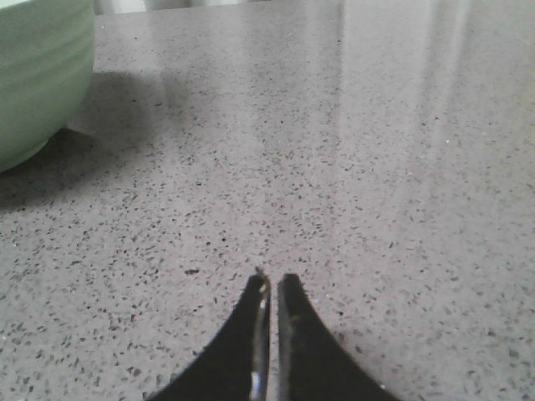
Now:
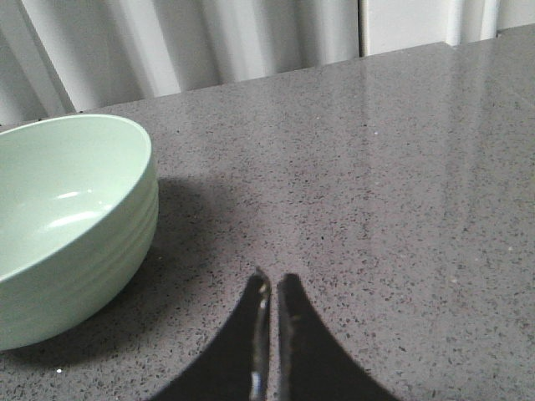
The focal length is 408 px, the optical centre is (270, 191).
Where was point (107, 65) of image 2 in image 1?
out of view
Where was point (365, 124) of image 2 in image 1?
[339, 40]
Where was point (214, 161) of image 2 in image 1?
[171, 61]
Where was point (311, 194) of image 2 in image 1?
[274, 88]
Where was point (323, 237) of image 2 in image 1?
[282, 121]
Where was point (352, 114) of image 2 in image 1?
[326, 33]
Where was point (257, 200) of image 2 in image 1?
[214, 91]
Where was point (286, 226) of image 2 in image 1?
[243, 112]
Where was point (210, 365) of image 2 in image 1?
on the gripper
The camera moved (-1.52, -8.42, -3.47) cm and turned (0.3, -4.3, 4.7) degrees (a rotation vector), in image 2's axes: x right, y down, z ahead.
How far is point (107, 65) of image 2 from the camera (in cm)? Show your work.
In image 1: out of view, so can't triangulate
Estimated depth ≈ 60.6 cm
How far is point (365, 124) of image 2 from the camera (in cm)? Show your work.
In image 1: (339, 40)
Lens distortion: small
Corrected for the turn = (339, 40) rotated by (-0.3, 4.3, -4.7) degrees = (358, 34)
Shift in y = 34 − 124 = -90 px
Pixels from centre = 34 − 191 = -157 px
Depth = (focal length × move down − pixels from centre × move ahead) ÷ shift = (408 × (-8.42) − (-157) × (-3.47)) ÷ (-90) = (-3435.36 − 544.79) ÷ (-90) = -3980.15 ÷ (-90) = 44.2 cm
